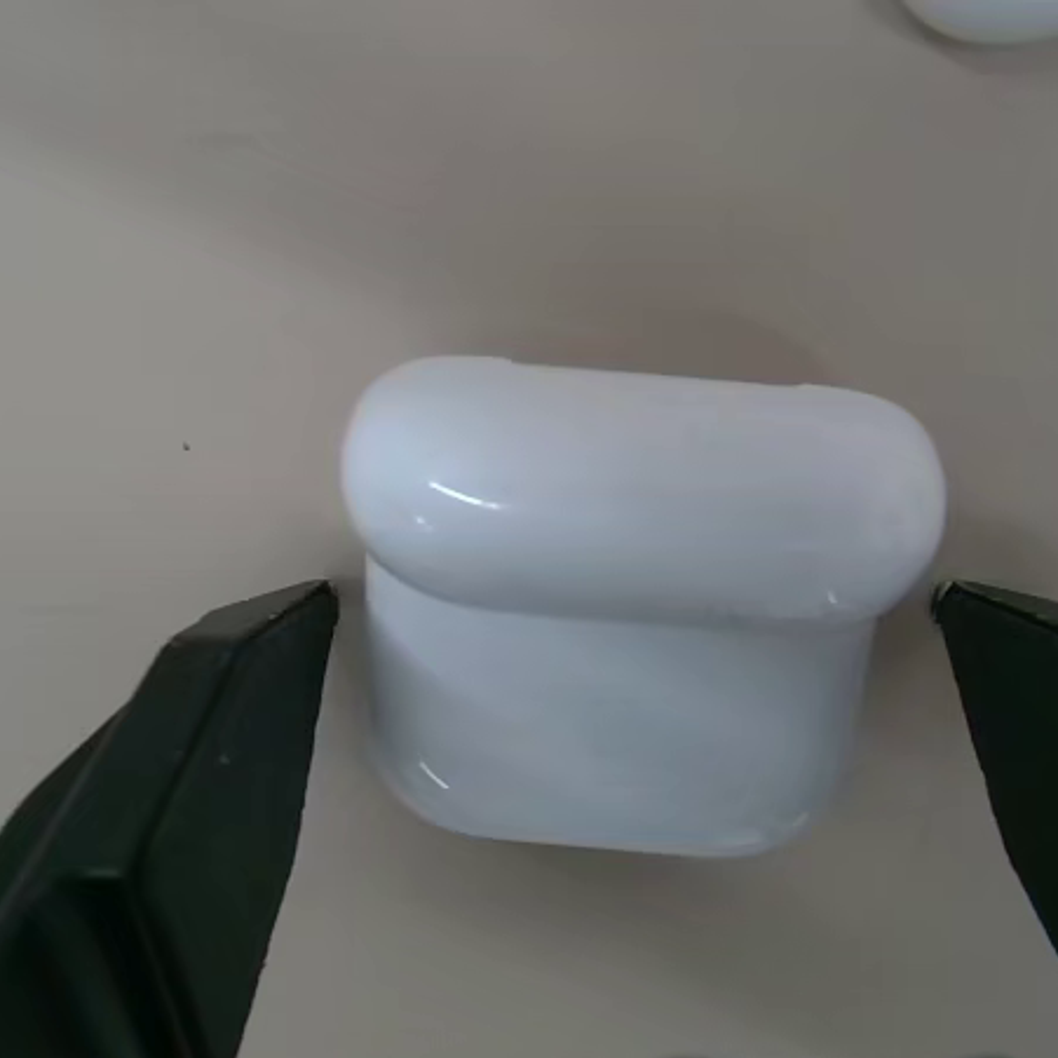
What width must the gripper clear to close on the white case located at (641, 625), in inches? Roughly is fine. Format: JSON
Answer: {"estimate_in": 2}
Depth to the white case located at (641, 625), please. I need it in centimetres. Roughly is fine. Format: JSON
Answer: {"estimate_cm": 9}
